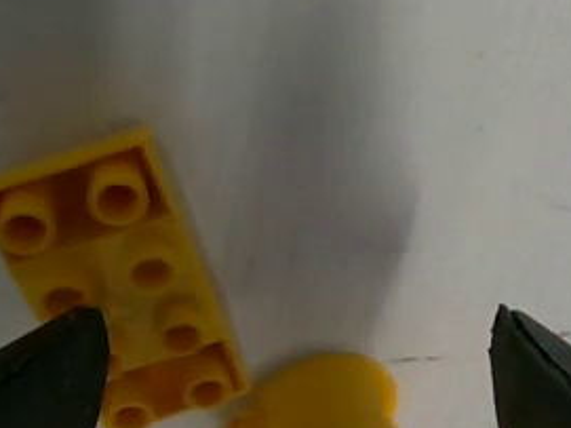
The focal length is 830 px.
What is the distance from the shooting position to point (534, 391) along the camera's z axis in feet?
0.374

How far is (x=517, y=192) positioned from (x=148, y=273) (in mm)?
83

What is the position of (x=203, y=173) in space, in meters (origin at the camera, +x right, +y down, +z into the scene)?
(-0.016, -0.008, 0.164)

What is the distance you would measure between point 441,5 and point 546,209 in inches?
2.27

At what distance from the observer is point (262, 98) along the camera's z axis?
0.157 m

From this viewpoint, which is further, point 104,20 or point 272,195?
point 272,195

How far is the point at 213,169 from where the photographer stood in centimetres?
16.3

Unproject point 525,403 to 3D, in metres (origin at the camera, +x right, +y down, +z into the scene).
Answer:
(0.036, 0.028, 0.120)

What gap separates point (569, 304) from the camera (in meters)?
0.202

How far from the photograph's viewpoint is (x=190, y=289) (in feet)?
0.507

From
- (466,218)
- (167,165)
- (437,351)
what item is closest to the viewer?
(167,165)

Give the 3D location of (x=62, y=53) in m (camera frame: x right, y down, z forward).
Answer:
(-0.038, -0.028, 0.146)

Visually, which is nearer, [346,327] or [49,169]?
[49,169]

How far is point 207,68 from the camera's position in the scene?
5.97 inches

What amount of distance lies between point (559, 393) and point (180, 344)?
7.9 cm

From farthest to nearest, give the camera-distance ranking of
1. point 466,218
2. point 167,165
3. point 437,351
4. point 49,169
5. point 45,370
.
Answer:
point 437,351
point 466,218
point 167,165
point 49,169
point 45,370

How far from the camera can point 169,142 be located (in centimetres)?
15.9

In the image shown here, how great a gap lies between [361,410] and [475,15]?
0.088 m

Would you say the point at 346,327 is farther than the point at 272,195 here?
Yes

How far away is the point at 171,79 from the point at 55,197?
0.098ft

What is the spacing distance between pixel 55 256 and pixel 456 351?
105 millimetres

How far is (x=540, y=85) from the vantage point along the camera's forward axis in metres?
0.166

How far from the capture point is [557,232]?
0.189 m
